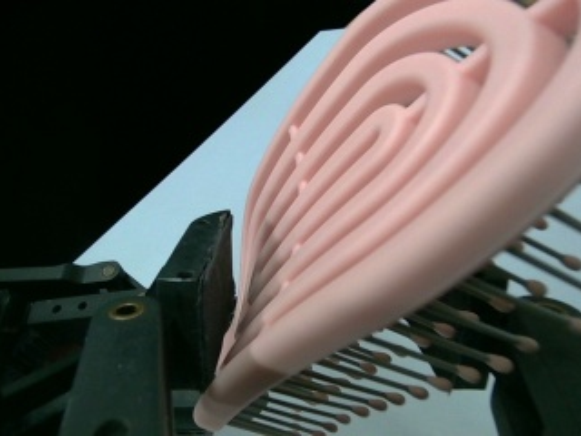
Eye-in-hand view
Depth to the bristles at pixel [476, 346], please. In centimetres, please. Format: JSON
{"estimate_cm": 6.8}
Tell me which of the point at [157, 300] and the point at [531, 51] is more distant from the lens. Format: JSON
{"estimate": "point at [157, 300]"}
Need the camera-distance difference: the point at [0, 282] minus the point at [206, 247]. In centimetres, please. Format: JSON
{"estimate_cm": 6.7}
